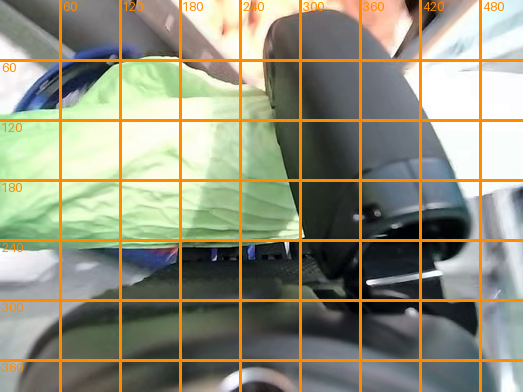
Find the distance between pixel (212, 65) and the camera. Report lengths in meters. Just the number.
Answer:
0.445
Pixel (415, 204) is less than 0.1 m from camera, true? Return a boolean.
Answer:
True
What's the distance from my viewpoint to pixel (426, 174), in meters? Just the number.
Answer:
0.047
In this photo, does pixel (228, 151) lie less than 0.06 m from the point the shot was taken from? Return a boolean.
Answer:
False
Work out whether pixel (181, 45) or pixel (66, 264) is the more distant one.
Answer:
pixel (66, 264)
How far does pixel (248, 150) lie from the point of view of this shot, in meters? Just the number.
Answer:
0.095
